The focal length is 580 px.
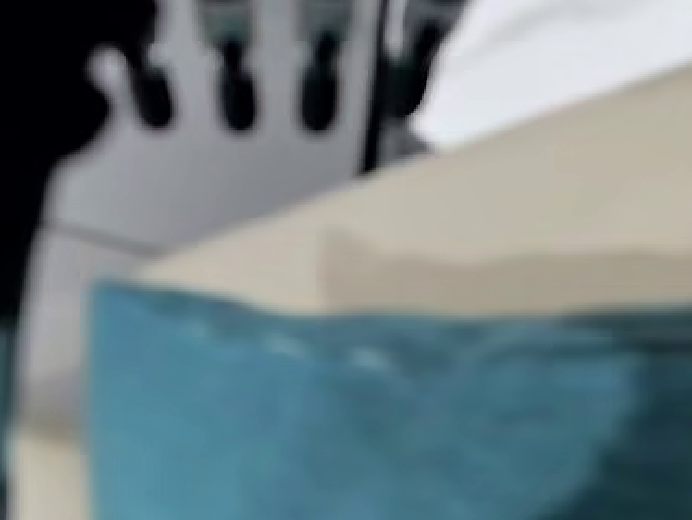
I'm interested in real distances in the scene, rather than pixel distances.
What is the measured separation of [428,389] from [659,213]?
0.053 metres

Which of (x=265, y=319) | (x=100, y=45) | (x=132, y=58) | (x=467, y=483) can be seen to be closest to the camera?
(x=100, y=45)

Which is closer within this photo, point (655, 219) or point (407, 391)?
point (407, 391)

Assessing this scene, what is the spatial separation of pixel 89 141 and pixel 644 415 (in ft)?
0.216

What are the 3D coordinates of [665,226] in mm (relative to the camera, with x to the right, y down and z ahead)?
(52, -6, 101)

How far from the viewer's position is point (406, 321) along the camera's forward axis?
0.089 meters

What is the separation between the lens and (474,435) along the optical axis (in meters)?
0.074

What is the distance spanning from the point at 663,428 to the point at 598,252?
4.3cm

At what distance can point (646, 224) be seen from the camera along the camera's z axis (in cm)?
10.2

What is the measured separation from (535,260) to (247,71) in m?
0.077

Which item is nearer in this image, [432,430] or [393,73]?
[432,430]

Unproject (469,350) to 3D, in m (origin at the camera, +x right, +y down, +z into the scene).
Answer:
(0.016, 0.012, 0.079)

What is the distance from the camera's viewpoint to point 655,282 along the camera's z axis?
4.00 inches

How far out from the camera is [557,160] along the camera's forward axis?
107 millimetres

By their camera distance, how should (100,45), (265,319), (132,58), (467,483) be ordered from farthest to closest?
(132,58) → (265,319) → (467,483) → (100,45)

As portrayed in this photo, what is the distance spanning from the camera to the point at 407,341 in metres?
0.084

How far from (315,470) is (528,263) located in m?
0.054

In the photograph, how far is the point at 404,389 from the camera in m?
0.079

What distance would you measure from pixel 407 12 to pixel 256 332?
0.209 feet

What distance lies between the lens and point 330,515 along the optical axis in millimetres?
79

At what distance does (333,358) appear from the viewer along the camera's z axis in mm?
84

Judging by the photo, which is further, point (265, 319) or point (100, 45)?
point (265, 319)

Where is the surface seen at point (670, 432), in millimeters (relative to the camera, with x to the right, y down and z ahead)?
(34, 18, 67)
